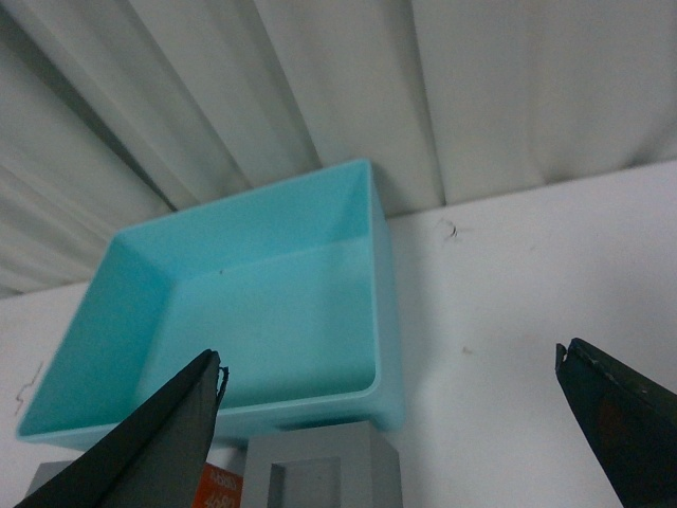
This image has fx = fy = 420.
Query: Where does the square-recess cube at (323, 470) lie vertically with respect to the gripper's line of approach, according to the wrist camera?
Result: down by 0.10 m
